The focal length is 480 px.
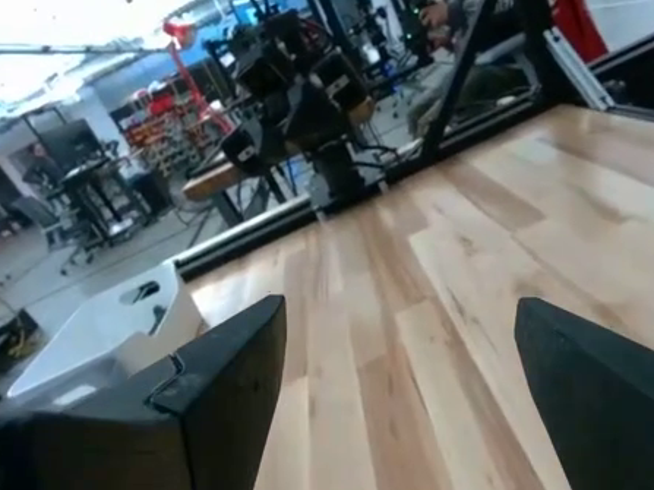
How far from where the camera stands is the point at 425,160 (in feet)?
2.438

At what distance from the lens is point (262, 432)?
0.090 m

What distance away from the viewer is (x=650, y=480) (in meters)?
0.063

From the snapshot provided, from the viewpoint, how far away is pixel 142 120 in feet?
16.076

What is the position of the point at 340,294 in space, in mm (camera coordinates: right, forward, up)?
(16, 520, -54)

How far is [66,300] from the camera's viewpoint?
421.4cm

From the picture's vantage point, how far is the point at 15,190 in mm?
4755

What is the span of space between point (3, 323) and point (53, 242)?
114.0 cm

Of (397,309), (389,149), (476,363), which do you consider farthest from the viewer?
(389,149)

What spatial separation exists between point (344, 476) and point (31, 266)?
537.4 cm

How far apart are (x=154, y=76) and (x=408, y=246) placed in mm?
4923

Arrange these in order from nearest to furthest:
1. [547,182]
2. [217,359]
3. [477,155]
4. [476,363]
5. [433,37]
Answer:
[217,359] → [476,363] → [547,182] → [477,155] → [433,37]

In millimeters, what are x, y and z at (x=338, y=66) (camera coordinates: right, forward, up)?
(15, 539, 203)

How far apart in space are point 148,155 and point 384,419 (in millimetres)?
5123

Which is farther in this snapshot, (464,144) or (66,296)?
(66,296)

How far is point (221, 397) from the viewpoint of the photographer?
7.0 centimetres

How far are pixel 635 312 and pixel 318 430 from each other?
0.239 meters

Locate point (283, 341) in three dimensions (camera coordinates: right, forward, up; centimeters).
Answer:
(-0.9, 10.3, -2.1)

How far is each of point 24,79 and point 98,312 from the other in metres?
4.953

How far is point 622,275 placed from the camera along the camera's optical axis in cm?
33.5

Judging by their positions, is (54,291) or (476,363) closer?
(476,363)

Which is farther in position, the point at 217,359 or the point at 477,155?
the point at 477,155

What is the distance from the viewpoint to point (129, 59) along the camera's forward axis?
4751 millimetres
